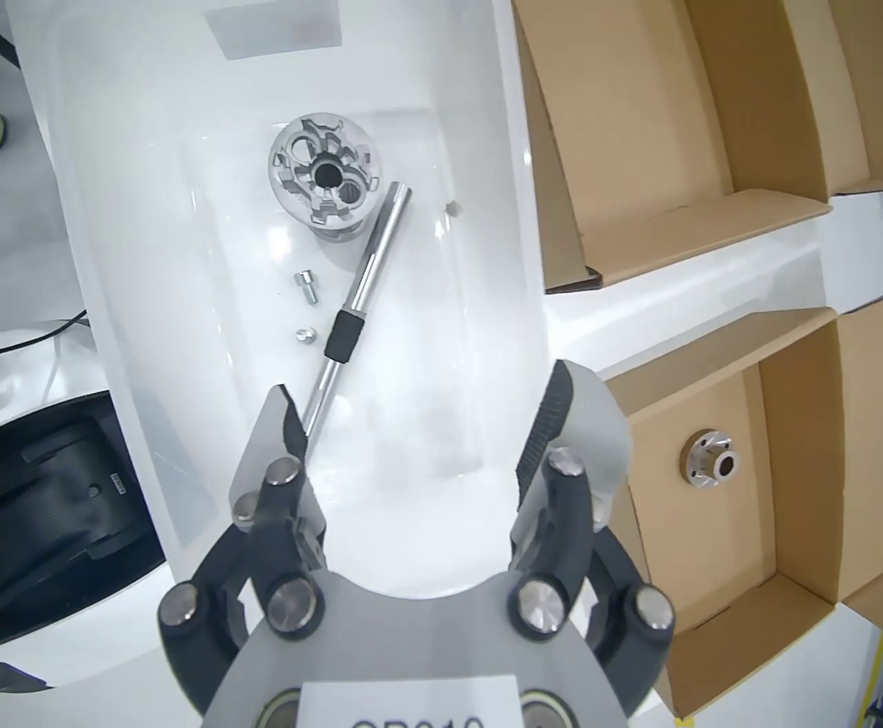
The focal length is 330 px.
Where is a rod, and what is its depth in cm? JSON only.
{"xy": [366, 274], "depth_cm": 23.7}
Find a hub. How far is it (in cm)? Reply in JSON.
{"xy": [323, 176], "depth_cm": 17.8}
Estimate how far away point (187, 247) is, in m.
0.22
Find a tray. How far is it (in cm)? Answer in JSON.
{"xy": [136, 227], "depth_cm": 20.7}
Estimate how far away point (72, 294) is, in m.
0.22
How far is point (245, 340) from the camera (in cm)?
23.2
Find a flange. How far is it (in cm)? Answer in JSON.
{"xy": [706, 460], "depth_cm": 29.7}
